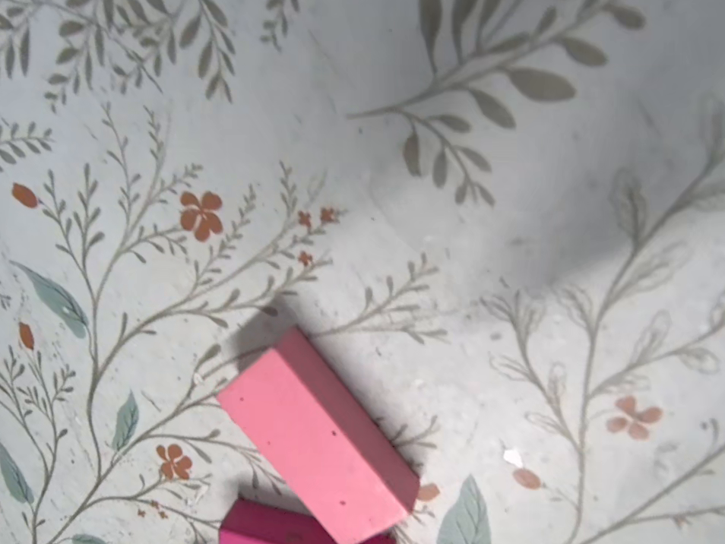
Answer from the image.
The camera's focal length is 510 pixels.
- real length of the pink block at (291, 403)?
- 0.060 metres.
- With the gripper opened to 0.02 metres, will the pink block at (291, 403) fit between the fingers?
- no
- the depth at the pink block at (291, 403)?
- It's roughly 0.145 metres from the lens.
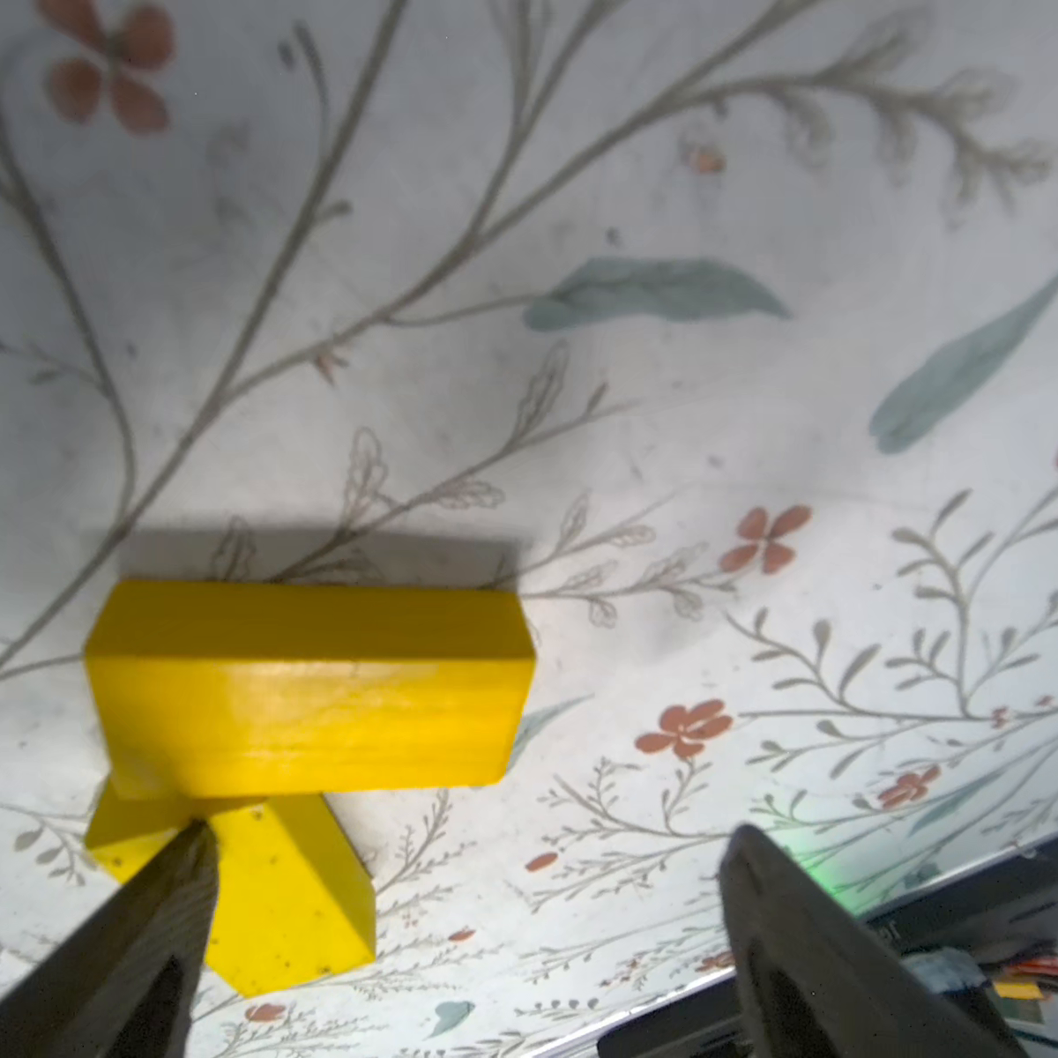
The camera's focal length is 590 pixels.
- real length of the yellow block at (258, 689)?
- 0.059 metres.
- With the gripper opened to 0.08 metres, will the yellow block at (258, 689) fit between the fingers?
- yes
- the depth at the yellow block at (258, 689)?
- It's roughly 0.081 metres from the lens.
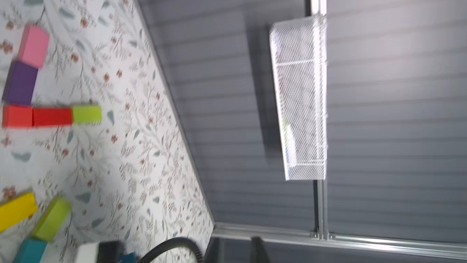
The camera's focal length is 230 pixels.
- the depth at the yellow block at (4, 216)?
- It's roughly 0.313 metres from the lens.
